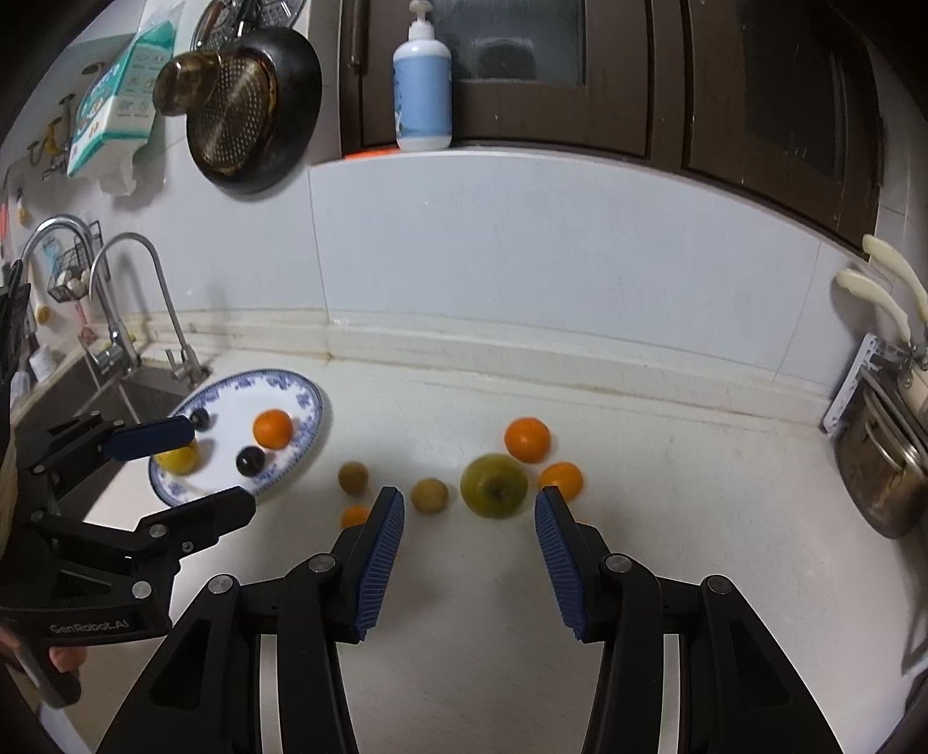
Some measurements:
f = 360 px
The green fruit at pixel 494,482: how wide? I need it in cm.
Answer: Around 4.6 cm, I'd say.
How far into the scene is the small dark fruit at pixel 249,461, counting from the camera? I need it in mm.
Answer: 269 mm.
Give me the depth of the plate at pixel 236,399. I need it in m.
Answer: It's roughly 0.367 m from the lens.
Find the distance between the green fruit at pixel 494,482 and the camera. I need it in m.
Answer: The green fruit at pixel 494,482 sits about 0.242 m away.
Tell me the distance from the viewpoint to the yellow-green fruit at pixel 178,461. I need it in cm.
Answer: That's 25.6 cm.
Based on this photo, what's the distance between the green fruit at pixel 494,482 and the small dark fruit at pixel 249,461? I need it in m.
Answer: Straight line: 0.212 m.
